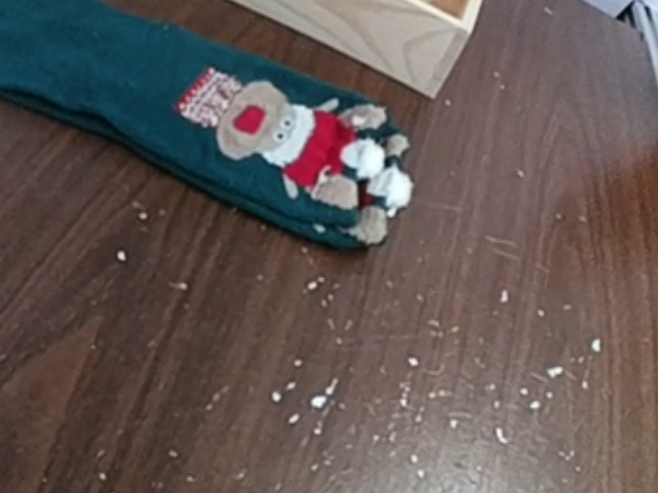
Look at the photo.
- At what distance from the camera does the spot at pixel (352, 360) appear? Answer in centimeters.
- 24.4 cm.
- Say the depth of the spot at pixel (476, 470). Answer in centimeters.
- Approximately 23.3 cm.
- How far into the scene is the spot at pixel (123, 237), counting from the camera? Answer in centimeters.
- It's roughly 24.2 cm from the lens.
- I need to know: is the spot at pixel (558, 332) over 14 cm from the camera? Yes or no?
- Yes.
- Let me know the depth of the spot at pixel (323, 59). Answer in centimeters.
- Somewhere near 35.2 cm.
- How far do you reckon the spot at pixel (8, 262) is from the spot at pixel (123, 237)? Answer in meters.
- About 0.046 m.
